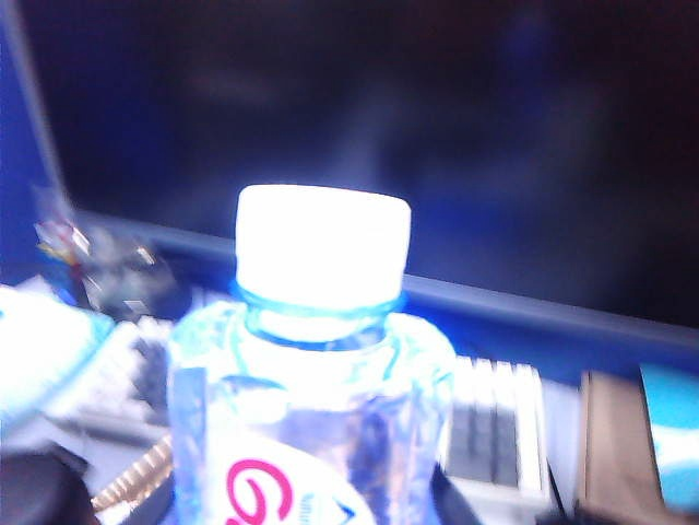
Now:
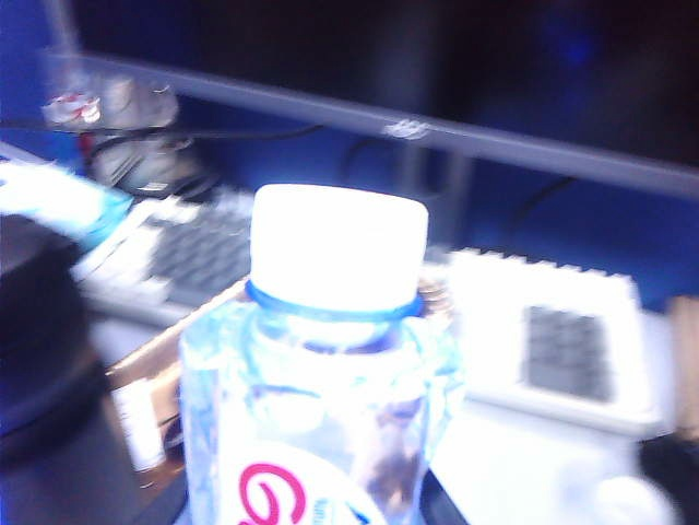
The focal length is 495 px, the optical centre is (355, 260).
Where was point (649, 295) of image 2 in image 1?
[559, 374]
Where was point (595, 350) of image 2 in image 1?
[503, 437]
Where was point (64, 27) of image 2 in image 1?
[52, 192]
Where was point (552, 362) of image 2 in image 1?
[466, 451]
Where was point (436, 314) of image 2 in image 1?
hidden
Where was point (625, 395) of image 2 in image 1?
[524, 477]
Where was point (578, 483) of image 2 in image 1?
out of view
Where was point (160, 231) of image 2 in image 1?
[139, 350]
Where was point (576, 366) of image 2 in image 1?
[486, 453]
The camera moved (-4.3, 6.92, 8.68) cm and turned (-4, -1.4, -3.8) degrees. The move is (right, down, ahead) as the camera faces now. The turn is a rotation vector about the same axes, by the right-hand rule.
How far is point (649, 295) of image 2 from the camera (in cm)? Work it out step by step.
In image 1: (559, 374)
Lens distortion: small
Corrected for the turn = (559, 374) rotated by (4, 1.4, 3.8) degrees = (563, 353)
Shift in x = 563 − 649 = -86 px
Pixels from centre = 563 − 355 = 208 px
Depth = (focal length × move right − pixels from centre × move ahead) ÷ shift = (495 × (-4.3) − 208 × 8.68) ÷ (-86) = (-2128.5 − 1805.44) ÷ (-86) = -3933.94 ÷ (-86) = 45.7 cm
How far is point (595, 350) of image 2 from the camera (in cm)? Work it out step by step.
In image 1: (503, 437)
Lens distortion: small
Corrected for the turn = (503, 437) rotated by (4, 1.4, 3.8) degrees = (502, 410)
Shift in x = 502 − 595 = -93 px
Pixels from centre = 502 − 355 = 147 px
Depth = (focal length × move right − pixels from centre × move ahead) ÷ shift = (495 × (-4.3) − 147 × 8.68) ÷ (-93) = (-2128.5 − 1275.96) ÷ (-93) = -3404.46 ÷ (-93) = 36.6 cm
